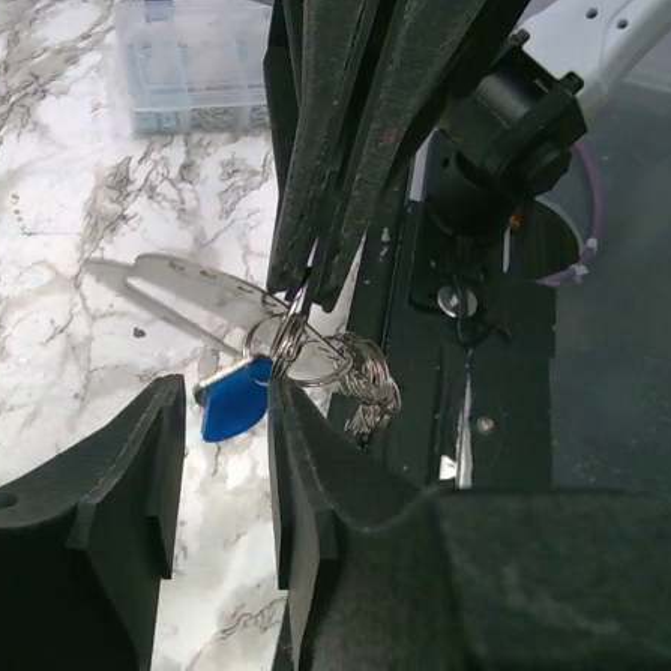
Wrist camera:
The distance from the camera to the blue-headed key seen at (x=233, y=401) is 7in.
